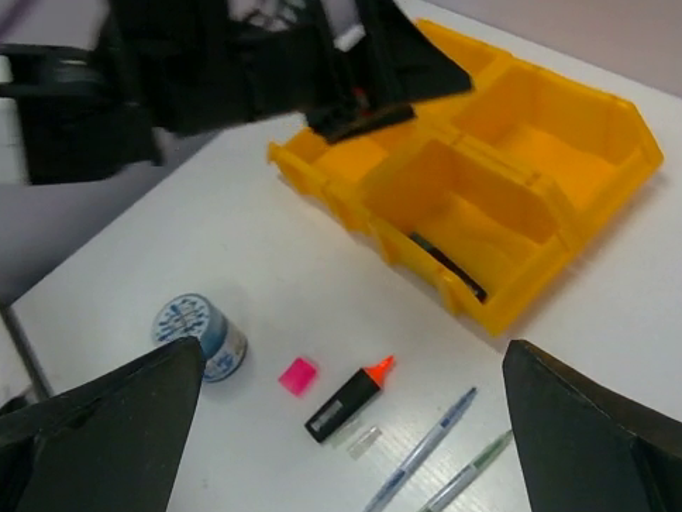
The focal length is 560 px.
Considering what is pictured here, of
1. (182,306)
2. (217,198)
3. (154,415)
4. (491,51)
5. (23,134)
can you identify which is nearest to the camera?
(154,415)

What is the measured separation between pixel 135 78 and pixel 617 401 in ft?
1.003

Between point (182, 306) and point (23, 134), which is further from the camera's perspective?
point (182, 306)

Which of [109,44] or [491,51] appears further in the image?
[491,51]

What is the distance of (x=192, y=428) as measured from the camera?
53.6cm

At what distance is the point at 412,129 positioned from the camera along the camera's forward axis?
1.860 ft

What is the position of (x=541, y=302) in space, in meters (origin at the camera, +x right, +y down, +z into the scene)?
(0.183, 0.042, 0.492)

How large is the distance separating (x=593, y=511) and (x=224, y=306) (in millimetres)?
550

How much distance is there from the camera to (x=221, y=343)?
1.732 feet

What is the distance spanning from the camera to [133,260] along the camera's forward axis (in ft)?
2.288

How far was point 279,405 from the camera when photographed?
1.703 feet

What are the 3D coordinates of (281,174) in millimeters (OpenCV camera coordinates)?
(-74, -101, 699)

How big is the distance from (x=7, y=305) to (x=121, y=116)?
0.552 meters

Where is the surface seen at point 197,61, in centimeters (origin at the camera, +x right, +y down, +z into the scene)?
(-8.2, -11.2, 32.9)

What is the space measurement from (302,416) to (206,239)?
27.1 cm

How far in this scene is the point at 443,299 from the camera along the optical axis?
525 millimetres

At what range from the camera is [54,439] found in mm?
84

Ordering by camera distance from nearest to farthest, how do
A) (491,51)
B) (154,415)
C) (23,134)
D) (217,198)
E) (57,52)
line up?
(154,415) < (23,134) < (57,52) < (491,51) < (217,198)

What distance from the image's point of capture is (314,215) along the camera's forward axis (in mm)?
642

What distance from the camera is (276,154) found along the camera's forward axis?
61.2cm

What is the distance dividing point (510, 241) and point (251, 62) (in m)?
0.311

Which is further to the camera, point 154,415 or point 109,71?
point 109,71

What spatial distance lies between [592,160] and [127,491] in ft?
1.841
